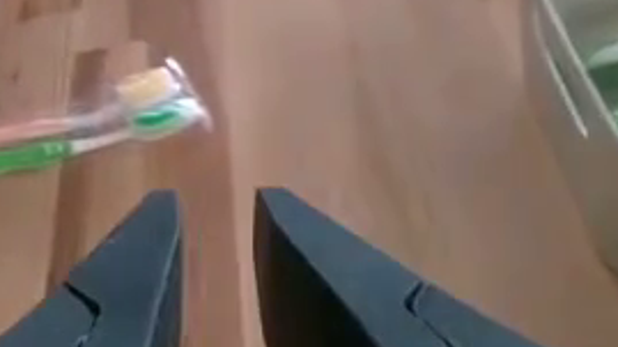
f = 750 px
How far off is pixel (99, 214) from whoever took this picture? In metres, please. 0.345 metres
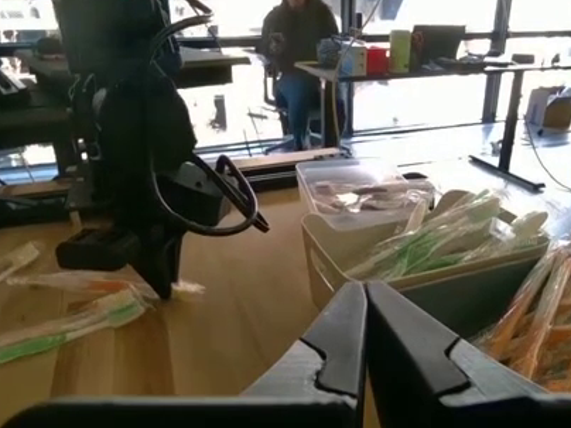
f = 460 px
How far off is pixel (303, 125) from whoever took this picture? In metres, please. 3.193 metres
